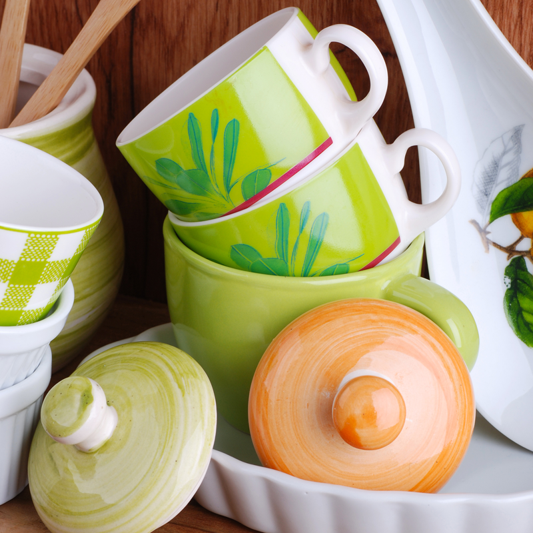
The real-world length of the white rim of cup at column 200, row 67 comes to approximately 9 centimetres.
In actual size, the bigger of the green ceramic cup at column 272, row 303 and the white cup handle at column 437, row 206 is the green ceramic cup.
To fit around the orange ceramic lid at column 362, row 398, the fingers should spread 8 centimetres.
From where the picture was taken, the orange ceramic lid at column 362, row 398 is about 30 centimetres away.
